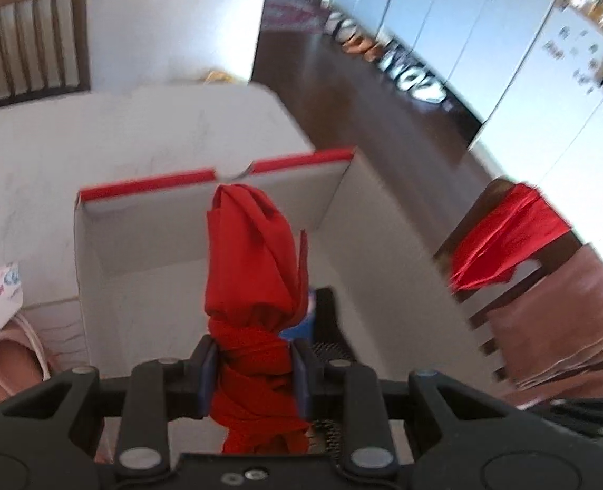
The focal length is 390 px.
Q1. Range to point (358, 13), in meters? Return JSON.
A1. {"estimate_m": 2.339}

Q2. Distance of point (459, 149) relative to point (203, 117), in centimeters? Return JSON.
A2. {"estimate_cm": 176.9}

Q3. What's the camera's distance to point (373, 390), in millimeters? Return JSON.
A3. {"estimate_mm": 88}

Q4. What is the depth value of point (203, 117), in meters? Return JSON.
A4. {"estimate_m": 0.435}

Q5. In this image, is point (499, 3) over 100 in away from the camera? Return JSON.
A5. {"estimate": false}

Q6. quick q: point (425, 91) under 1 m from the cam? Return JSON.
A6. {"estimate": false}

